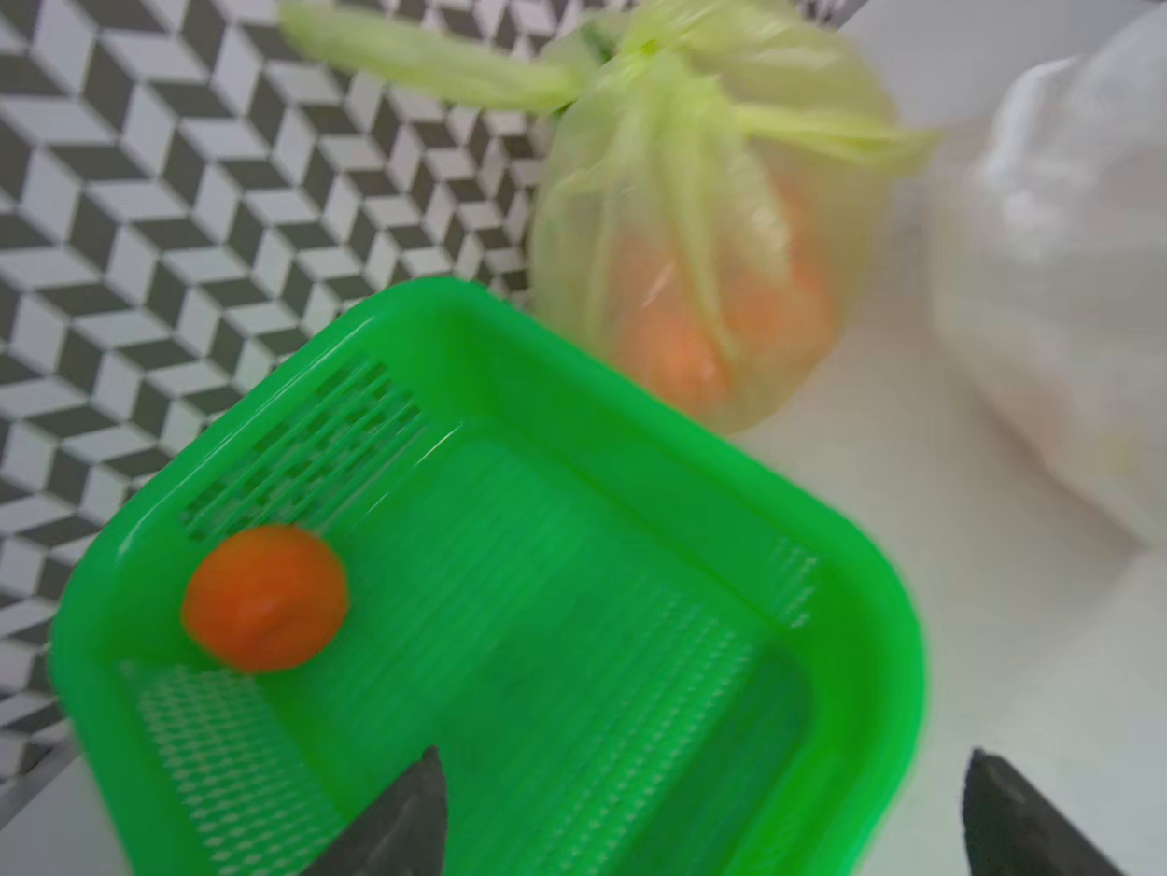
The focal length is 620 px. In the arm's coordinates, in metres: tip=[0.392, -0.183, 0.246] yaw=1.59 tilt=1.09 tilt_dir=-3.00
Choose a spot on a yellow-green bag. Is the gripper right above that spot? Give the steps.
Yellow-green bag: at (729, 154)
Going straight down, the gripper lands at: (778, 842)
Error right in the picture ≈ 0.013 m (measured parallel to the ground, though from here the point appears left of the landing spot)
Error up in the picture ≈ 0.253 m
Picture right, in the arm's axes = (cos(yaw), sin(yaw)) = (cos(1.59), sin(1.59)) = (-0.019, 1.000)
Picture up, in the arm's axes = (-sin(yaw), cos(yaw)) = (-1.000, -0.019)
Move = error right × picture right + error up × picture up = 0.013 × (-0.019, 1.000) + 0.253 × (-1.000, -0.019) = (-0.253, 0.008) m
Target = tip + move = (0.392, -0.183) + (-0.253, 0.008) = (0.139, -0.175) m
Length of the move = √((-0.253)² + 0.008²) = 0.253 m
Lined up (within 0.02 m)? 0.253 ≥ 0.02, so no
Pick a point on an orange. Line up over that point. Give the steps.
Orange: at (262, 614)
Going straight down, the gripper lands at: (778, 842)
Error right in the picture ≈ -0.250 m
Error up in the picture ≈ 0.092 m
Picture right, in the arm's axes = (cos(yaw), sin(yaw)) = (cos(1.59), sin(1.59)) = (-0.019, 1.000)
Picture up, in the arm's axes = (-sin(yaw), cos(yaw)) = (-1.000, -0.019)
Move = error right × picture right + error up × picture up = -0.250 × (-0.019, 1.000) + 0.092 × (-1.000, -0.019) = (-0.087, -0.252) m
Target = tip + move = (0.392, -0.183) + (-0.087, -0.252) = (0.305, -0.435) m
Length of the move = √((-0.087)² + (-0.252)²) = 0.267 m
Lined up before moving (within 0.02 m)? 0.267 ≥ 0.02, so no
